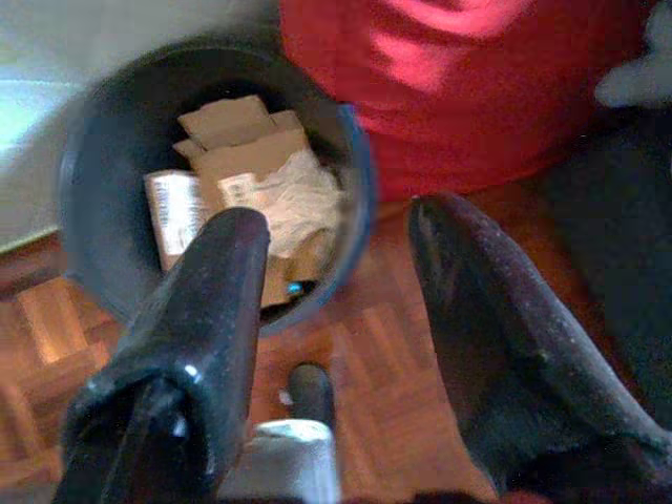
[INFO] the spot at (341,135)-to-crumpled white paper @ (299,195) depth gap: 83 millimeters
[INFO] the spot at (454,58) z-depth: 329 millimeters
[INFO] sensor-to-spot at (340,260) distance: 447 millimeters
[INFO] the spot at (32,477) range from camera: 682 millimeters
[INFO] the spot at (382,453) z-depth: 637 millimeters
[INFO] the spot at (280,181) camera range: 515 millimeters
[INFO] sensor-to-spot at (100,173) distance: 456 millimeters
